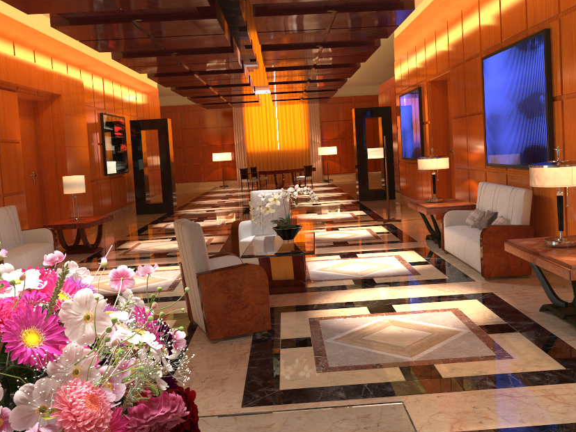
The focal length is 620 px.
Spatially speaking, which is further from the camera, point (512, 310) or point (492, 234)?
point (492, 234)

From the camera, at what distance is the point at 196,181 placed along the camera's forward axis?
27965 millimetres

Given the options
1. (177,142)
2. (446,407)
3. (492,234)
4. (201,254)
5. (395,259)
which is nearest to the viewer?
(446,407)

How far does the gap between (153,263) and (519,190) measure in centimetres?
506

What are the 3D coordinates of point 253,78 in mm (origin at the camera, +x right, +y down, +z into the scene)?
(-1283, -5053, 22546)

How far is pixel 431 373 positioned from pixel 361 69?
1875cm

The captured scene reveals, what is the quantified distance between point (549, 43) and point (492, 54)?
1.59m

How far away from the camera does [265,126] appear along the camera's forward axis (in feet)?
90.7

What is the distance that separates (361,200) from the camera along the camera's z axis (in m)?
16.5

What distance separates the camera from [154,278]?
7.77 meters

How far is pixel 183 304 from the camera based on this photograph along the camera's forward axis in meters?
6.35

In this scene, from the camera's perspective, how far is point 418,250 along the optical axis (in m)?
8.54

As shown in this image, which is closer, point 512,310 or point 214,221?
point 512,310

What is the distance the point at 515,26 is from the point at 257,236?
390 centimetres

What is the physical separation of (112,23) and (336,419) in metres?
7.44

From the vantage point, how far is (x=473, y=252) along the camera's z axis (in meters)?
6.74

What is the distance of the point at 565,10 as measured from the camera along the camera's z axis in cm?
573

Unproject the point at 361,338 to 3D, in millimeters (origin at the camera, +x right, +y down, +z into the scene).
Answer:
(578, 955, 4861)

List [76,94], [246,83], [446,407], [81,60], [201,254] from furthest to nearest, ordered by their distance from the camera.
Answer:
[246,83]
[81,60]
[76,94]
[201,254]
[446,407]

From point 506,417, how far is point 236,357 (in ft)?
6.57

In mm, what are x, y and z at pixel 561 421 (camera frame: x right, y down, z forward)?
(1432, 1080, 3249)

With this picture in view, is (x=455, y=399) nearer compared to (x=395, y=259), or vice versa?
(x=455, y=399)

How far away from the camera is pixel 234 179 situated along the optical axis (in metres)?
28.0
